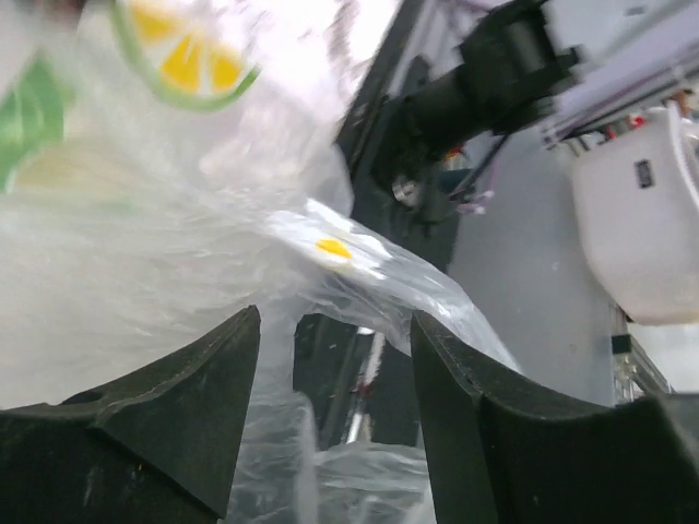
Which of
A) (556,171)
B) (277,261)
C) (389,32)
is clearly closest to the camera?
(277,261)

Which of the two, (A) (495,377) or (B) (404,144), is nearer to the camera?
(A) (495,377)

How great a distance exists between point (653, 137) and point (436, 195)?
0.404m

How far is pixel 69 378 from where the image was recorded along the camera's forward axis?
0.176 m

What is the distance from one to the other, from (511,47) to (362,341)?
0.237 metres

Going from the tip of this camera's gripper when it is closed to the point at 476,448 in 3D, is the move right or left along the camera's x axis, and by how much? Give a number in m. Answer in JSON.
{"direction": "right", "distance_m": 0.028}

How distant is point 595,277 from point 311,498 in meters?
0.588

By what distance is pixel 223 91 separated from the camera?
10.63 inches

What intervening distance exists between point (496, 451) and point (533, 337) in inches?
17.47

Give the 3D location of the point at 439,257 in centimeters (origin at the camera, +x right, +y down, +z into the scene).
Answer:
(7.8, -0.9, 38.4)

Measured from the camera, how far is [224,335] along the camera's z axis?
0.117m

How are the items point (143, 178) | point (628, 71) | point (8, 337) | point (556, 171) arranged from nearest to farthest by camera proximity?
1. point (8, 337)
2. point (143, 178)
3. point (628, 71)
4. point (556, 171)

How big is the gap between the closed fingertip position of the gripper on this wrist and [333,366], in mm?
128

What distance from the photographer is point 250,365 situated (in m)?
0.137

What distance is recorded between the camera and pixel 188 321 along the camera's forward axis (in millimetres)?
217

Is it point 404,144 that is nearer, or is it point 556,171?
point 404,144

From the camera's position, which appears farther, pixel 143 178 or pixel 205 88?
pixel 205 88

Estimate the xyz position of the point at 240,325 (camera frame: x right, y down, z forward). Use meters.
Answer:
(-0.033, 0.017, 0.127)

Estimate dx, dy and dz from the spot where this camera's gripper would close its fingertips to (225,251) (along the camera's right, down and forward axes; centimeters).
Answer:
(-6.4, -2.7, 8.9)

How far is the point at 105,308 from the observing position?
0.192m

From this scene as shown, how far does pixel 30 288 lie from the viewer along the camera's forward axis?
0.175 m

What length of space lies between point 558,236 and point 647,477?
0.629 metres

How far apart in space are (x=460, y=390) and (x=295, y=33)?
33.3 cm

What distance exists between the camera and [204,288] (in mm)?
227

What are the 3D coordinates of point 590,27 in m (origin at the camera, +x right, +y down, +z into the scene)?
(0.165, -0.166, 0.293)

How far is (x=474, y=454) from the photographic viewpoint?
76 millimetres

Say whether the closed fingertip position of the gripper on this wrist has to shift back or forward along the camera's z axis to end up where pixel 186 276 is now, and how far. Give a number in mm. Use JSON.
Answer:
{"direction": "forward", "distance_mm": 73}
